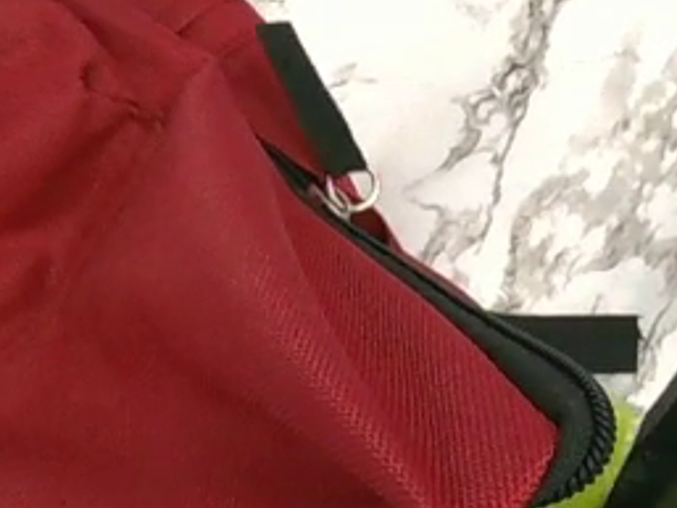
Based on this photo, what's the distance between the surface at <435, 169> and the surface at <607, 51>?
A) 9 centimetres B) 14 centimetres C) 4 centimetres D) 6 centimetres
A
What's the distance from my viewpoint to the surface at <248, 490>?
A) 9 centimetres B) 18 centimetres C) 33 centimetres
B
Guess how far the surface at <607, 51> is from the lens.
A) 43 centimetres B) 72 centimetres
A
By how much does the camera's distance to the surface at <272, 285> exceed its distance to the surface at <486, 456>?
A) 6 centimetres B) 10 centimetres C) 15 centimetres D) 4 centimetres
D
